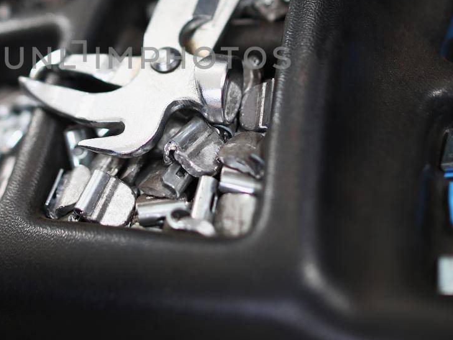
Q: Seen from the camera, which is farther off, pixel (x=2, y=246) or pixel (x=201, y=280)?
A: pixel (x=2, y=246)
Q: Depth estimate for pixel (x=214, y=270), please. (in inches)
A: about 9.5 inches
Q: How far does the small metal bit at (x=194, y=148) lie from the point of view of this shot? (in inches)
A: about 11.1 inches
Q: Find the distance between pixel (x=368, y=150) and the camera. (in inches)
A: about 10.1 inches
Q: Checking: how far is pixel (x=2, y=246) from the small metal bit at (x=194, y=148)? (in inches)
A: about 3.1 inches
